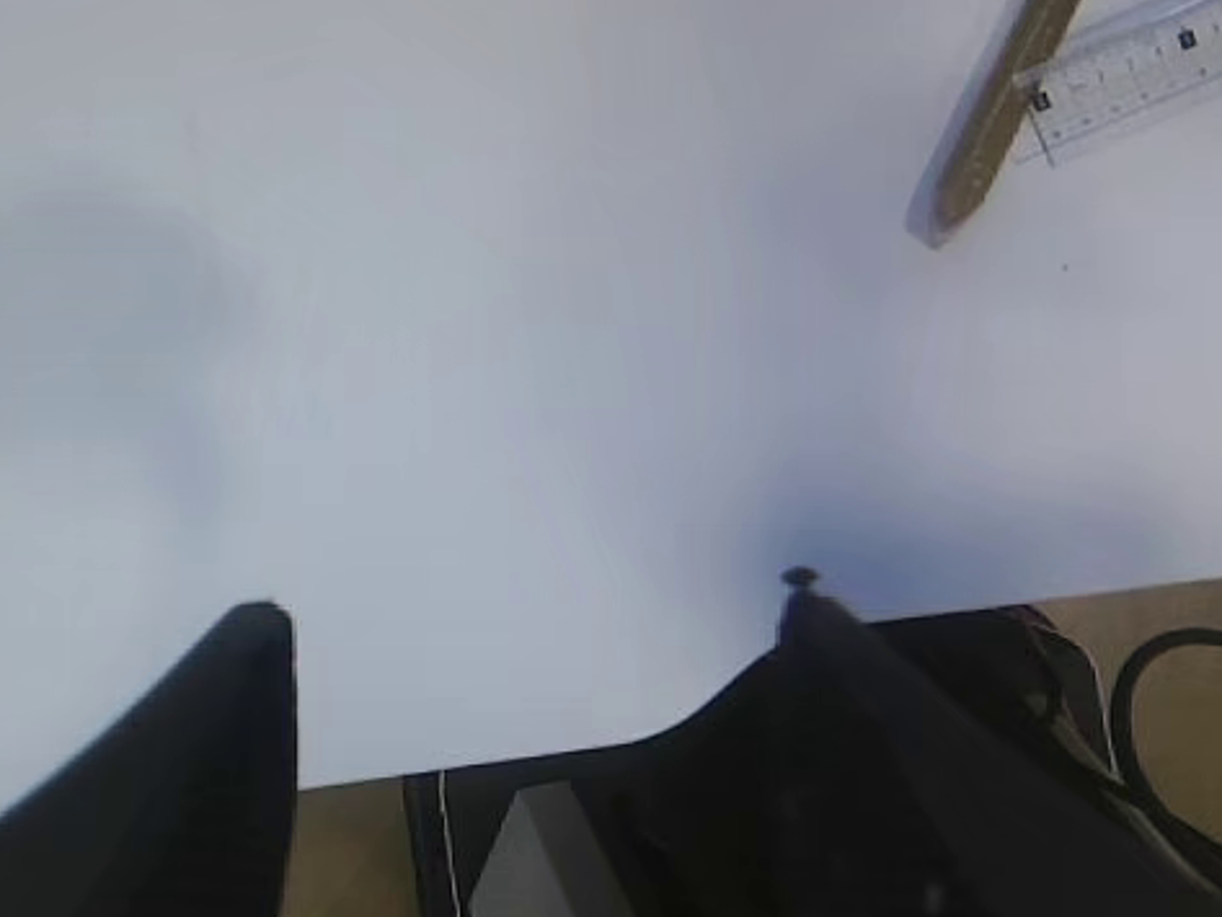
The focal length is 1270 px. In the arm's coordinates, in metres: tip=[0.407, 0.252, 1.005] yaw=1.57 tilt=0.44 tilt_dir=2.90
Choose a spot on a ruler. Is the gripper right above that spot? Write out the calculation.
Ruler: at (1194, 42)
Going straight down, the gripper lands at: (421, 516)
Gap right in the image ≈ 0.233 m
Gap up in the image ≈ 0.145 m
Image right, in the arm's axes = (cos(yaw), sin(yaw)) = (cos(1.57), sin(1.57)) = (0.001, 1.000)
Image up, in the arm's axes = (-sin(yaw), cos(yaw)) = (-1.000, 0.001)
Move = gap right × image right + gap up × image up = 0.233 × (0.001, 1.000) + 0.145 × (-1.000, 0.001) = (-0.145, 0.233) m
Target = tip + move = (0.407, 0.252) + (-0.145, 0.233) = (0.262, 0.485) m
Distance to move = √((-0.145)² + 0.233²) = 0.274 m
Lined up (within 0.02 m)? 0.274 ≥ 0.02, so no
